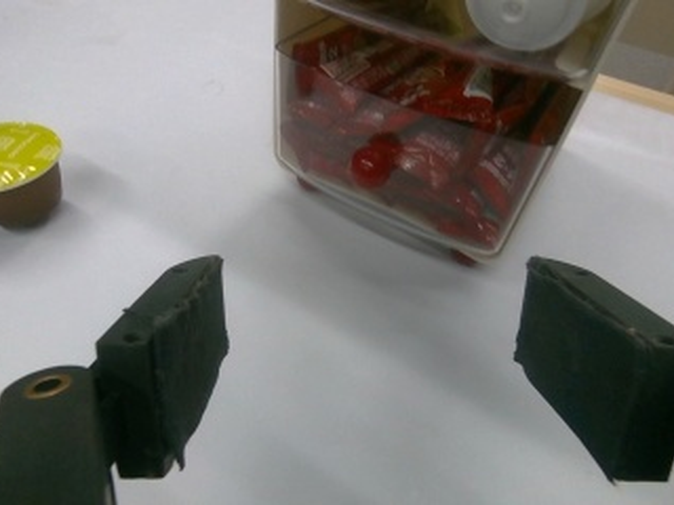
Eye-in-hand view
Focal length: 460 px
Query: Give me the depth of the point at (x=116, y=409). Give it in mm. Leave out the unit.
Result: 67
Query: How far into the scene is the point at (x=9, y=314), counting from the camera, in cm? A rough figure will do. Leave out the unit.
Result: 19
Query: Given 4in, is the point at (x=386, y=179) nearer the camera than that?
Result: Nope.
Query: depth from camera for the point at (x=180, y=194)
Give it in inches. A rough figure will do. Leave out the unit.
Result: 10
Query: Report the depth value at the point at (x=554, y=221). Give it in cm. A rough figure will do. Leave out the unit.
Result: 26
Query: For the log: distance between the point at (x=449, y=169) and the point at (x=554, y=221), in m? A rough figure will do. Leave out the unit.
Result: 0.11
